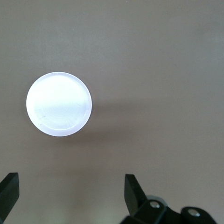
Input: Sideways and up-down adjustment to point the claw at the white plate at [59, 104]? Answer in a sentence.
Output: Aligning the claw with the white plate at [59, 104] in the gripper's frame takes 6.2cm left and 4.2cm up.
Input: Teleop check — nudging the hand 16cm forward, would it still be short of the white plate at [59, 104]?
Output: Yes.
